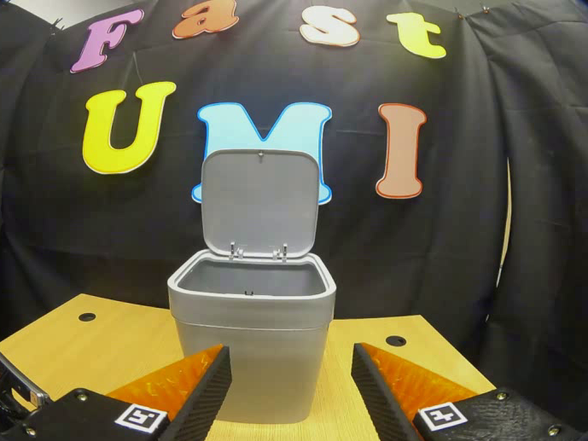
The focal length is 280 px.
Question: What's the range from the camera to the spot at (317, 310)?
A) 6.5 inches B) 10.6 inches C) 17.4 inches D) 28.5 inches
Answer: B) 10.6 inches

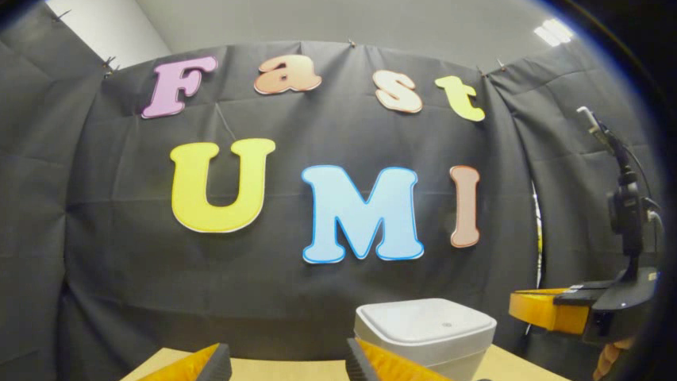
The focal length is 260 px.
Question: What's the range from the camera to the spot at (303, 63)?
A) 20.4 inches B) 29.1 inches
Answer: B) 29.1 inches

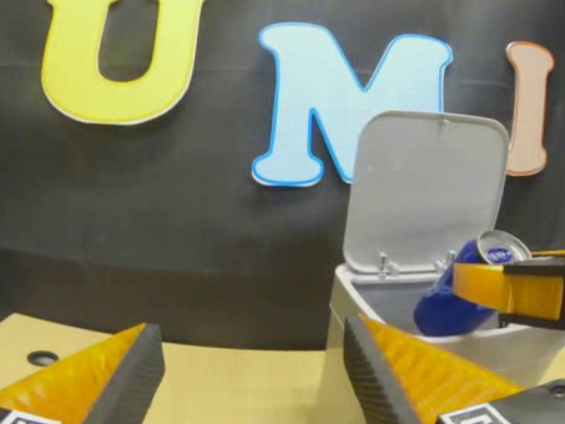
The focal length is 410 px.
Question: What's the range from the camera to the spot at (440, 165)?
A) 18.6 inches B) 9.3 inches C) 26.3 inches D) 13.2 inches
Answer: A) 18.6 inches

